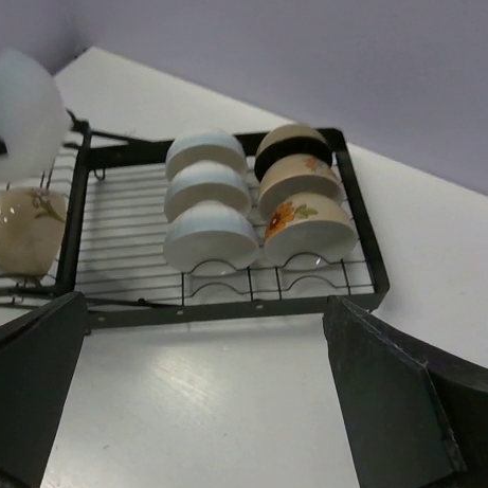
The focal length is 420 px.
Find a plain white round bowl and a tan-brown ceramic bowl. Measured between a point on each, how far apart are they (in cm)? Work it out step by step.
Plain white round bowl: at (216, 145), depth ≈ 55.9 cm
Tan-brown ceramic bowl: at (21, 224), depth ≈ 44.1 cm
Difference in the image plane ≈ 23.7 cm
Depth difference = 55.9 - 44.1 = 11.8 cm
Total distance = sqrt(difference in the image plane^2 + depth difference^2) = sqrt(23.7^2 + 11.8^2) = 26.5 cm
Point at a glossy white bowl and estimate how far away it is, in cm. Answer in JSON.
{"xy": [19, 106], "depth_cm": 32.3}
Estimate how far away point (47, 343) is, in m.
0.117
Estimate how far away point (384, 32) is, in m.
0.531
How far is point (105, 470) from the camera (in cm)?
46.4
